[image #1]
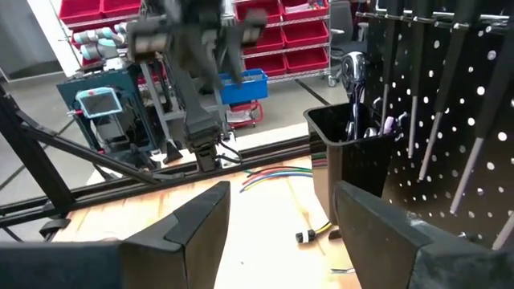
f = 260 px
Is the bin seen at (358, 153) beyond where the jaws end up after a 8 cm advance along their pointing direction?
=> Yes
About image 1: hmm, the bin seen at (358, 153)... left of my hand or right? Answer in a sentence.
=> Horizontally, the bin seen at (358, 153) is offset from the gripper to the right.
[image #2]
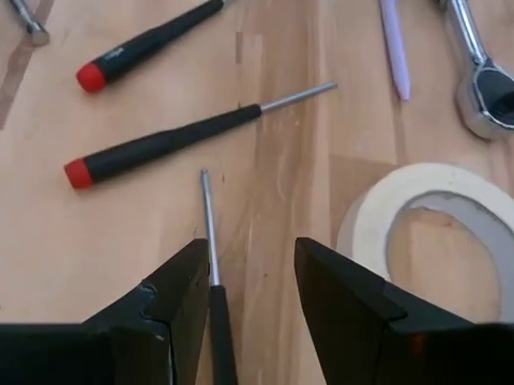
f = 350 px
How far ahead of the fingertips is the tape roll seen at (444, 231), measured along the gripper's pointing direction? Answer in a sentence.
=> Ignoring sideways offset, the tape roll seen at (444, 231) is ahead of the fingertips along the gripper's pointing direction by 7.9 cm.
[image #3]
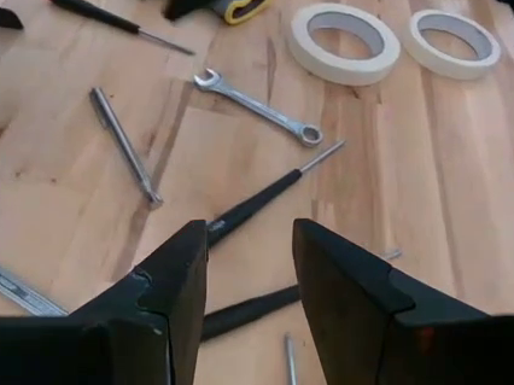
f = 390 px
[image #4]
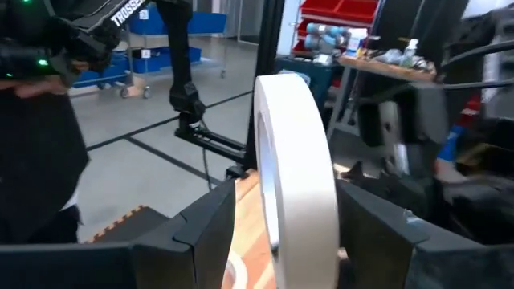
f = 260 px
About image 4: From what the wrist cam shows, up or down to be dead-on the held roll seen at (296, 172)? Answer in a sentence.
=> Pointing the TCP at the held roll seen at (296, 172) means moving it in the image up.
